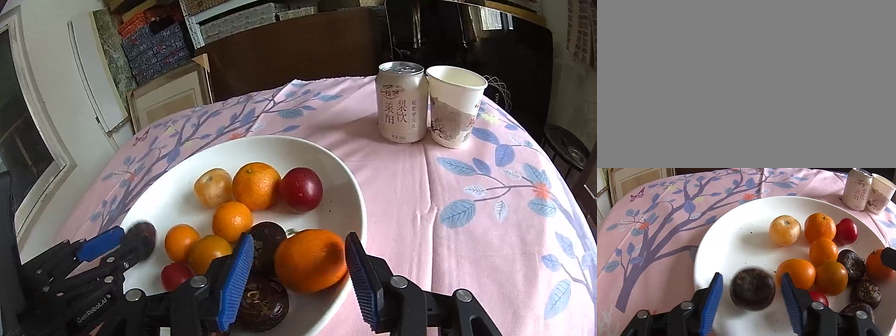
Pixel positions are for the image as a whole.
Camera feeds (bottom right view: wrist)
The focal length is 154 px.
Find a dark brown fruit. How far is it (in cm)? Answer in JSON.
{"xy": [752, 290], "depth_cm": 10.9}
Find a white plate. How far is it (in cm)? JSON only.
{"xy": [729, 224], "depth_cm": 20.8}
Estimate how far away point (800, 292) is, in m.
0.090
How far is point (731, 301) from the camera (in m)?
0.142
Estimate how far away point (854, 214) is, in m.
0.276
